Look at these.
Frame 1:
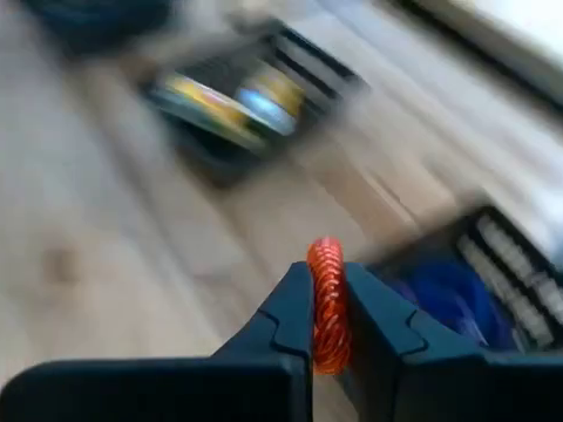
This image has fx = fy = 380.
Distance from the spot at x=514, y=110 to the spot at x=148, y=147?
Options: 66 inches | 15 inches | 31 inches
15 inches
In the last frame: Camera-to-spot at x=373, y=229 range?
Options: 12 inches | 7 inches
12 inches
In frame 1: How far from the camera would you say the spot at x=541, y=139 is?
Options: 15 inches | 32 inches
15 inches
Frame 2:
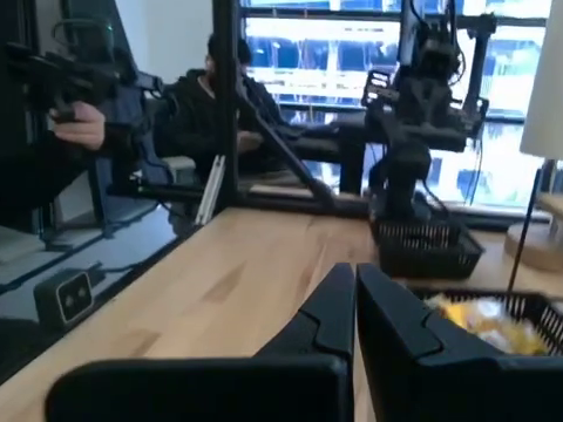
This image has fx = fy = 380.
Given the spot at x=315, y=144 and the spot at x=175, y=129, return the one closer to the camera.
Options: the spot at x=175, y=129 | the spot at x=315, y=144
the spot at x=315, y=144
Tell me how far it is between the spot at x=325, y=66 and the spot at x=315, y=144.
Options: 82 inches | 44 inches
82 inches
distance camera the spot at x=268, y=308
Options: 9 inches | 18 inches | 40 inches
18 inches
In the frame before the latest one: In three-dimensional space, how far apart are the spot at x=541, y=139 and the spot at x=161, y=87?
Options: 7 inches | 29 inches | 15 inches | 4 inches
15 inches
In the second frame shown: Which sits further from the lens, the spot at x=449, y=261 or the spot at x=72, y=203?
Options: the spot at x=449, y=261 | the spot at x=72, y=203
the spot at x=72, y=203
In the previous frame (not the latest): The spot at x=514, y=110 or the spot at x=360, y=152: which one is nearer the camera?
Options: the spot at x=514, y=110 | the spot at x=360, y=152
the spot at x=360, y=152
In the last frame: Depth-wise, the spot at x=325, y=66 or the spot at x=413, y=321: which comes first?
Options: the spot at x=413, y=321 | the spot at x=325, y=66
the spot at x=413, y=321
